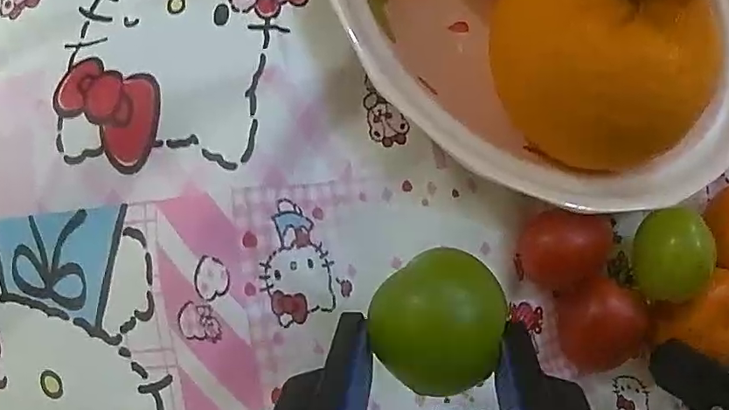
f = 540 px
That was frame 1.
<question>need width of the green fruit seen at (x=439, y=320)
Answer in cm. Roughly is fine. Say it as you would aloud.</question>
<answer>three centimetres</answer>
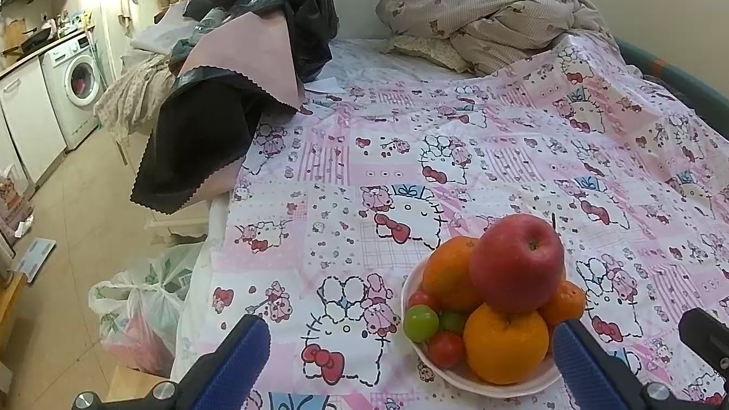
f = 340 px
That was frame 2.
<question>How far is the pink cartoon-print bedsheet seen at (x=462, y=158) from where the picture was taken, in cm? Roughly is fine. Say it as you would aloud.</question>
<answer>fifty-nine centimetres</answer>
